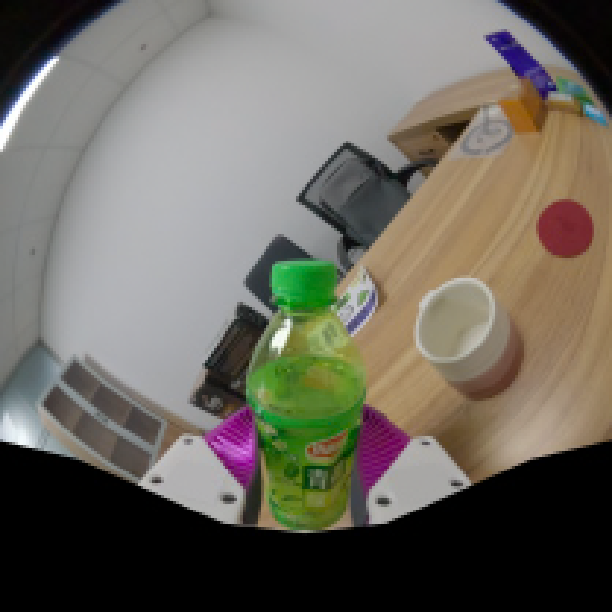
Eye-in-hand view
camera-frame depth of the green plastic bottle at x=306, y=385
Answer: Approximately 4 inches.
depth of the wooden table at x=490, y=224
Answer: Approximately 11 inches.
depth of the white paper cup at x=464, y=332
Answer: Approximately 8 inches.
